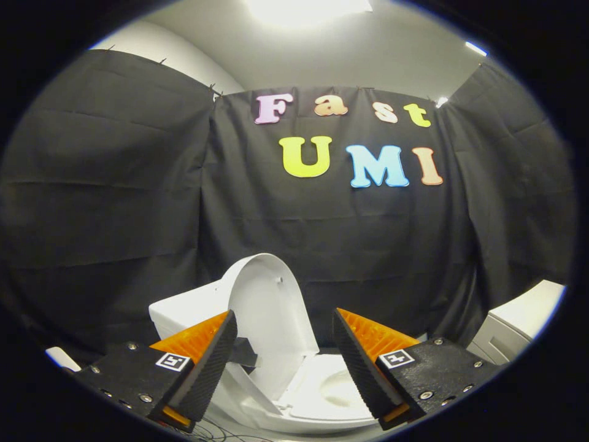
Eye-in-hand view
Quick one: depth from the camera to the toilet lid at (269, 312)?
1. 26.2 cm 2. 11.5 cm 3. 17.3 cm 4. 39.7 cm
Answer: 4. 39.7 cm
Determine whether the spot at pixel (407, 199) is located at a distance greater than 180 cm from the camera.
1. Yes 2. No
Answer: 2. No
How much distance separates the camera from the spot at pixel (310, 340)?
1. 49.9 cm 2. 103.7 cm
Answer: 1. 49.9 cm
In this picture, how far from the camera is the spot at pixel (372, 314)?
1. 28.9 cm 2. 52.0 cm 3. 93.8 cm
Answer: 3. 93.8 cm
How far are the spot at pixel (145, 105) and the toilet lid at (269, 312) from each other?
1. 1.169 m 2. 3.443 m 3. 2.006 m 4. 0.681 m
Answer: 1. 1.169 m
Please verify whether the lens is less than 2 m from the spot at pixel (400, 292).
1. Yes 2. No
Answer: 1. Yes
